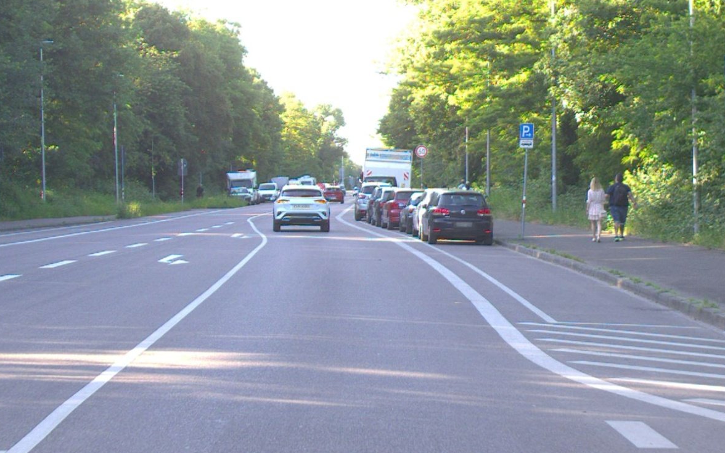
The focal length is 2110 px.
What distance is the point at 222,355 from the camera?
1850 cm

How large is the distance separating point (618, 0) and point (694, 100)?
13.9 m

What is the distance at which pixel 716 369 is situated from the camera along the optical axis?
18.7 metres

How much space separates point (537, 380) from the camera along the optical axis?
1702 cm

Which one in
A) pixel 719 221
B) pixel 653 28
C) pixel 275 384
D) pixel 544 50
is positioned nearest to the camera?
pixel 275 384

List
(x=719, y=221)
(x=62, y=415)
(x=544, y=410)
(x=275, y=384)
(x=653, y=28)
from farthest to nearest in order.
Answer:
1. (x=653, y=28)
2. (x=719, y=221)
3. (x=275, y=384)
4. (x=544, y=410)
5. (x=62, y=415)

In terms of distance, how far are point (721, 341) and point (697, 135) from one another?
30.8 meters

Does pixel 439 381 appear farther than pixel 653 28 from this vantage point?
No

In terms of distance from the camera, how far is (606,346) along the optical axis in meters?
21.1

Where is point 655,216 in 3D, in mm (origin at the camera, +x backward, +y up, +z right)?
(-58364, 266, 8097)

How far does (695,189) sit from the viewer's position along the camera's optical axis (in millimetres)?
57797

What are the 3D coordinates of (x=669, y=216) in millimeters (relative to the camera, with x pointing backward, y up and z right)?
(-57793, 264, 8394)

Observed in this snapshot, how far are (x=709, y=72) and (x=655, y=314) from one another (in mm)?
24548

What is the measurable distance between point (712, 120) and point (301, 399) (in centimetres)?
3654

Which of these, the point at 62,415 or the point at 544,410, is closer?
the point at 62,415

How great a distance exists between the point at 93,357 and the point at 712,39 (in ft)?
113

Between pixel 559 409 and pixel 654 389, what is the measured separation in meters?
1.87

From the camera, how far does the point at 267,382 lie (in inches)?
630

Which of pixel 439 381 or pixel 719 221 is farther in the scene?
pixel 719 221

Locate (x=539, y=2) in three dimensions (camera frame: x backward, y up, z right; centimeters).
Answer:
(-7562, 797, 634)

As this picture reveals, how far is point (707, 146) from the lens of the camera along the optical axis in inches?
1978

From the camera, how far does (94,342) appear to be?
1991 centimetres

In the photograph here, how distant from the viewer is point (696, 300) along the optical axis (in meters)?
28.7
